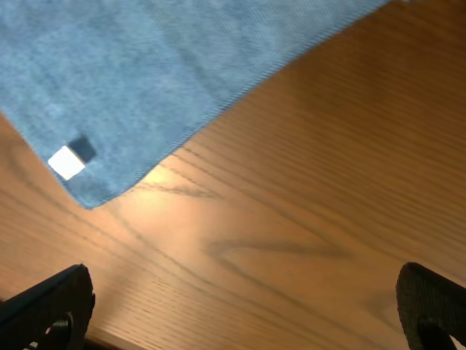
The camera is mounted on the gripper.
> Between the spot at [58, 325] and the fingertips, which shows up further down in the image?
the spot at [58, 325]
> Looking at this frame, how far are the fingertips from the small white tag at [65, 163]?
20.9 cm
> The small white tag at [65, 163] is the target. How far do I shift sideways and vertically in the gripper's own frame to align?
left: 13.8 cm, then down: 2.5 cm
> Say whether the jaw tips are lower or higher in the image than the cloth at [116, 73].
lower
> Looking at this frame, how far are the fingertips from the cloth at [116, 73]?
18.6 cm
